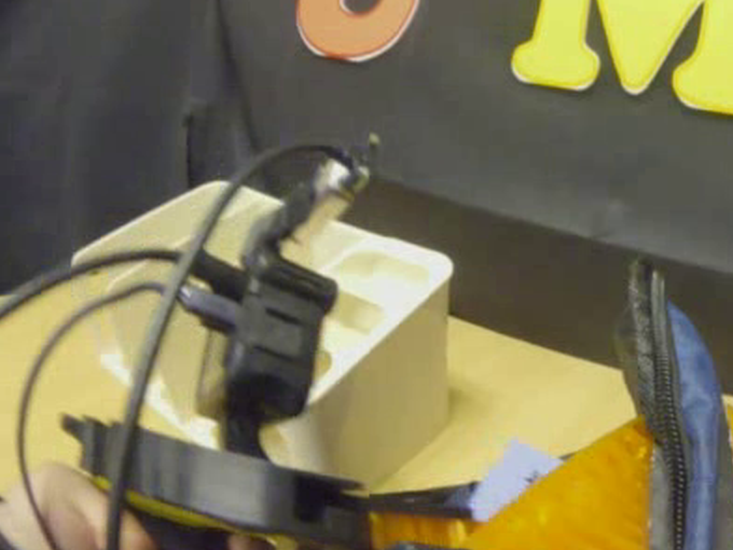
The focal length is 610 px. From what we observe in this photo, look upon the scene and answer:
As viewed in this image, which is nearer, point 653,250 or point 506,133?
point 653,250

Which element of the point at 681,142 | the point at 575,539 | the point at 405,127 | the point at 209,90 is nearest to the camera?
the point at 575,539

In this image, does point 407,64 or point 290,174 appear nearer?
point 407,64

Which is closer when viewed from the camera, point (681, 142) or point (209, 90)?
point (681, 142)

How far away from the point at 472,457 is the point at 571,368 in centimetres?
21.9

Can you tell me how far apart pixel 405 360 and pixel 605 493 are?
0.378 metres

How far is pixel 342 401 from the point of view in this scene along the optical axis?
0.413 metres

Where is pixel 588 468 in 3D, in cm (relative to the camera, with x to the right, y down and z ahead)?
(3.9, 4.4, 11.0)

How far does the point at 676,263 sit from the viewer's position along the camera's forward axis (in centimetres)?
56.1

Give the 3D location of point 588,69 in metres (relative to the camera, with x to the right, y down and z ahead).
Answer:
(0.224, -0.247, 0.581)

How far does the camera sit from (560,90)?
0.612m

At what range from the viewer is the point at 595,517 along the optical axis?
0.303 ft

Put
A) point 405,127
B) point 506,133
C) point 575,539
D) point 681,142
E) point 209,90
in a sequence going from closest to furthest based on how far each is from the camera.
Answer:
1. point 575,539
2. point 681,142
3. point 506,133
4. point 405,127
5. point 209,90

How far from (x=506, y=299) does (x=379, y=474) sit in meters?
0.350

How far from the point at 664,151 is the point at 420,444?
40.3 cm

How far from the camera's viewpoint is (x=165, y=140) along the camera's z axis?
3.129ft

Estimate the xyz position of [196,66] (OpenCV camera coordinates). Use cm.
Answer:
(-30.1, -33.3, 89.8)

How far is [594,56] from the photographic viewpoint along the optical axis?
573 millimetres

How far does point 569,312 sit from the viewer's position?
68.7cm

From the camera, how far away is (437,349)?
52.5 centimetres

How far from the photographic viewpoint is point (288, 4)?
32.29 inches

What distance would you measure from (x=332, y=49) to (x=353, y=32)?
4.1 cm

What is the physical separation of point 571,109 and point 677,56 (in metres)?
0.135
